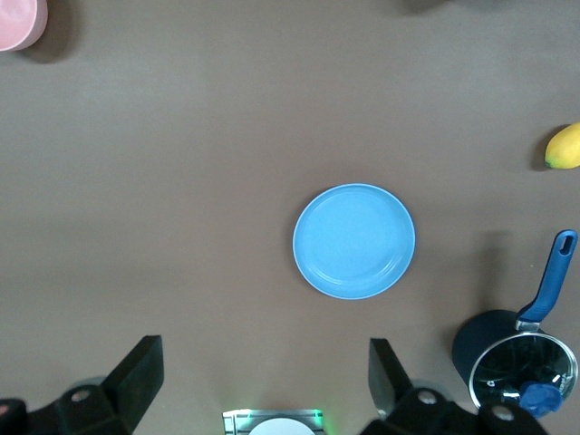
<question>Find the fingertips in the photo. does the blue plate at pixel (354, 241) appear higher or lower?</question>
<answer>higher</answer>
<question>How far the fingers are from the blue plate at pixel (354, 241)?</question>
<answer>0.440 meters</answer>
